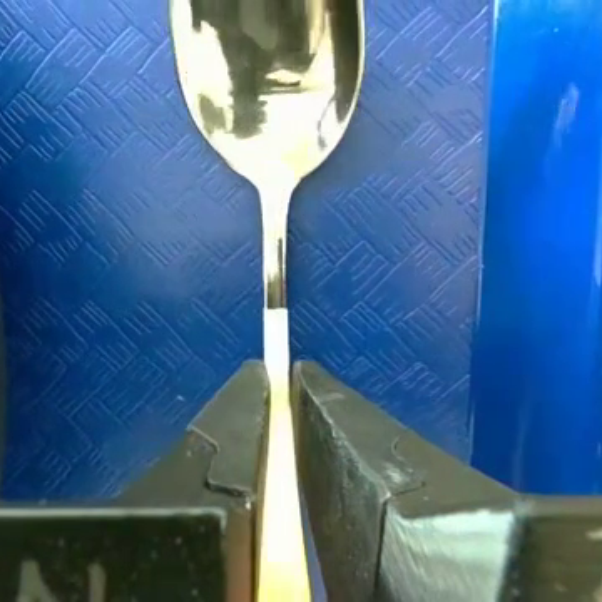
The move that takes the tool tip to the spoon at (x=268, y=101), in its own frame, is 0.4cm to the left, 5.5cm up and 1.4cm forward.
